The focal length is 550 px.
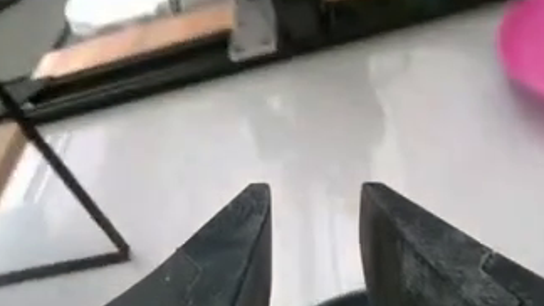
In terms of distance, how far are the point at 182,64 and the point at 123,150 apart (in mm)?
121

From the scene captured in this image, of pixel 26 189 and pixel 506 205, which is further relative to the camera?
pixel 26 189

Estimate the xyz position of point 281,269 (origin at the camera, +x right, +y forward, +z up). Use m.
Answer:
(0.006, 0.380, -0.080)

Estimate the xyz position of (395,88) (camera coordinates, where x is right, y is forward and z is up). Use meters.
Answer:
(0.108, 0.475, 0.057)

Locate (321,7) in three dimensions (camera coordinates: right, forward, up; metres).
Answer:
(0.050, 0.548, 0.149)

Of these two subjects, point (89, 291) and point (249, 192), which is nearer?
point (249, 192)

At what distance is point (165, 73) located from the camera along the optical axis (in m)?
0.592

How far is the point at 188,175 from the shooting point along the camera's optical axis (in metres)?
0.479

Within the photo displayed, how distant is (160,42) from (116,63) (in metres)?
0.056

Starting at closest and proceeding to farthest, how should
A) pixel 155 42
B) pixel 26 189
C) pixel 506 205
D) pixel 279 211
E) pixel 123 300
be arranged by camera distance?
pixel 123 300 < pixel 506 205 < pixel 279 211 < pixel 26 189 < pixel 155 42

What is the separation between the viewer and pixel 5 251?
0.484m

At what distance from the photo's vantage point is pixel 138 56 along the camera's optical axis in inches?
24.85

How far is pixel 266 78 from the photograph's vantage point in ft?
1.787

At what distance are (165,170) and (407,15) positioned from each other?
275 millimetres

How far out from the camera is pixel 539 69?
16.32 inches

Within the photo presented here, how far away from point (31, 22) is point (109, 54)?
8.694ft

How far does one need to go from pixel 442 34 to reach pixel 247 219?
0.468 m

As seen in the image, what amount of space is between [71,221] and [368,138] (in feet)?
0.882

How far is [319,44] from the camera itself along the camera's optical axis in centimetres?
54.6

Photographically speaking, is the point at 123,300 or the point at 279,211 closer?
the point at 123,300

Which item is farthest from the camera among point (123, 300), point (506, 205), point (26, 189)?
point (26, 189)

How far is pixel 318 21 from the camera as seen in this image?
1.782 ft

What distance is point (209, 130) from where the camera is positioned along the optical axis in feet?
1.693
